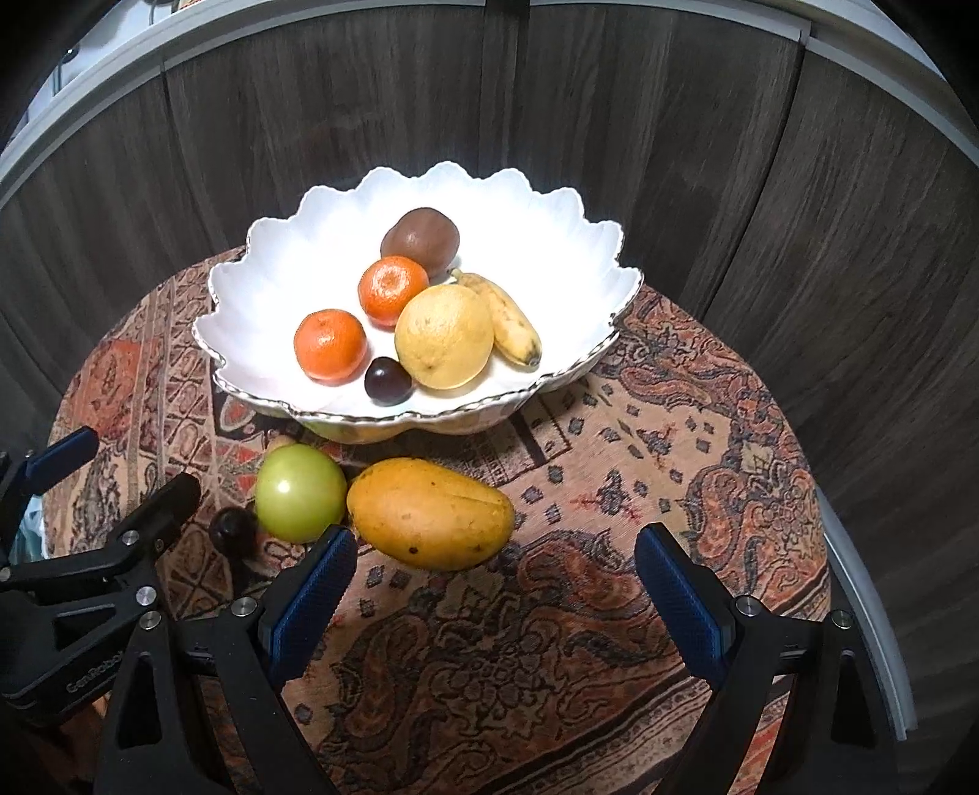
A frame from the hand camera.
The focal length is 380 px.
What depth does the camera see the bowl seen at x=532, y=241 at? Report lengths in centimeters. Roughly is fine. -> 28 cm
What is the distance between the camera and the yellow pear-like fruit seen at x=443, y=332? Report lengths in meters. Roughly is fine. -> 0.18 m
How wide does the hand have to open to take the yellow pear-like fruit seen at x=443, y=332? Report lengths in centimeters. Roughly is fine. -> 5 cm
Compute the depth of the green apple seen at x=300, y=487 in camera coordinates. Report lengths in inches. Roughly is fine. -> 6 in
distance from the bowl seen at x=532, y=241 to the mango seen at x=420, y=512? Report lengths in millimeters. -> 230 mm
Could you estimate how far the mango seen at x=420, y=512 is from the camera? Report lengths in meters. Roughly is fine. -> 0.15 m
